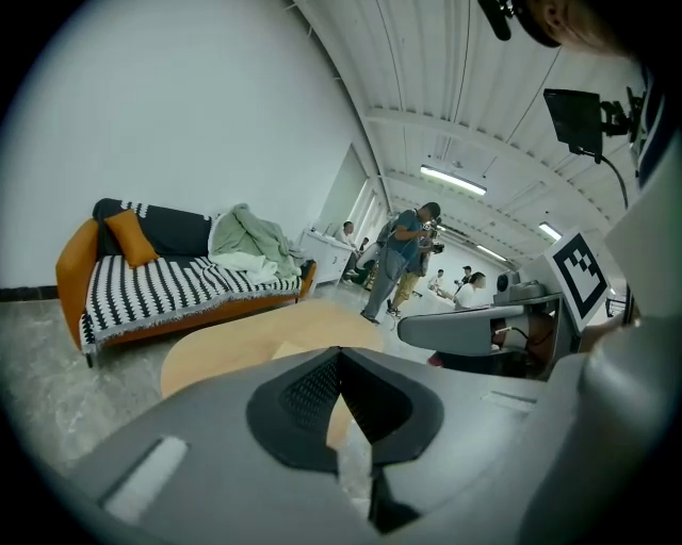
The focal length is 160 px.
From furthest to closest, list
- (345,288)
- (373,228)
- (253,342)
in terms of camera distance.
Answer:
(373,228), (345,288), (253,342)

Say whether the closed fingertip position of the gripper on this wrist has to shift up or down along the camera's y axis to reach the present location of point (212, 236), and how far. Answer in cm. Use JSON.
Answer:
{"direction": "up", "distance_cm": 30.0}

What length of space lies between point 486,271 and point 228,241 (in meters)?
6.637

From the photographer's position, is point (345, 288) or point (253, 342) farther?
point (345, 288)

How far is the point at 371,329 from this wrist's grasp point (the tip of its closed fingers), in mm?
862

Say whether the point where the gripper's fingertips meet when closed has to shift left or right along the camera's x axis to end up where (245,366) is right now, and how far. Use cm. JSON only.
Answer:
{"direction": "left", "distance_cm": 27.6}

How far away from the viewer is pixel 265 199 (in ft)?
4.930

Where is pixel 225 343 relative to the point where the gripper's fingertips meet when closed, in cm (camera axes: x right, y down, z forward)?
(-36.6, 17.3, 29.2)

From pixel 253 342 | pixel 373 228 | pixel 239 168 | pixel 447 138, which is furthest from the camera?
pixel 373 228

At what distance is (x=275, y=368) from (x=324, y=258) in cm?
215.8

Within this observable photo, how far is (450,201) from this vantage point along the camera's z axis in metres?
3.744

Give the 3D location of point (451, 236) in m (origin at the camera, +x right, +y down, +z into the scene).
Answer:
(3.734, -1.127, 4.903)

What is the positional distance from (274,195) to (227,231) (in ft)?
2.438

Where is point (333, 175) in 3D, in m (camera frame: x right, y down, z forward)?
(-0.162, -1.518, 2.366)

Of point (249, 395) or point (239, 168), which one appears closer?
point (249, 395)

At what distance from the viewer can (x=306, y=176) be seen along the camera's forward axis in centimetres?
187.1

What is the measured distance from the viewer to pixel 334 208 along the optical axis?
2958 millimetres

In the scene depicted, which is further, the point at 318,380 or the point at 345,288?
the point at 345,288

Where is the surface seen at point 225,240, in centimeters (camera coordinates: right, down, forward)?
(-88.7, -22.2, 104.7)

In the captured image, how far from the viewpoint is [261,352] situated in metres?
0.436

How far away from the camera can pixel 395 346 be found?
6.560ft

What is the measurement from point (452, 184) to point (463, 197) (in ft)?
1.516

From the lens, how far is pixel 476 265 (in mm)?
4537

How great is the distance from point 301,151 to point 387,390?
7.107 feet

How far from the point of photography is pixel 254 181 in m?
1.289

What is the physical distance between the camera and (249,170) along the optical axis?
119.4 centimetres

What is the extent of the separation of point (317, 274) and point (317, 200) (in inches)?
43.59
